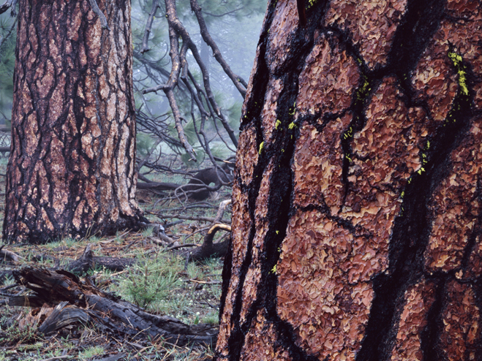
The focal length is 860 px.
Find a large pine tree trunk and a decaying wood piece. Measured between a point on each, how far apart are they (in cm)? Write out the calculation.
Large pine tree trunk: at (431, 179), depth ~ 192.6 cm
Decaying wood piece: at (106, 307), depth ~ 473.4 cm
Difference across the image ~ 115.4 cm
Depth difference = 473.4 - 192.6 = 280.8 cm
Total distance = sqrt(difference across the image**2 + depth difference**2) = sqrt(115.4**2 + 280.8**2) = 303.6 cm
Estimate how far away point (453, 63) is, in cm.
190.7
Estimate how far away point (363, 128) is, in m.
1.954
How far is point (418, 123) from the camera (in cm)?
192.7
